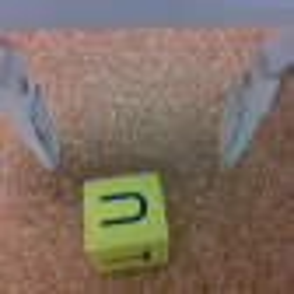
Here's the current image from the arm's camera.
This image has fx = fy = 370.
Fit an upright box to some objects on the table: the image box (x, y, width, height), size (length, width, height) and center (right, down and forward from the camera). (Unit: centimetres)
1. yellow cube: [84, 172, 84, 101], [3.5, 3.3, 3.4], [-1.0, 3.7, 17.3] cm

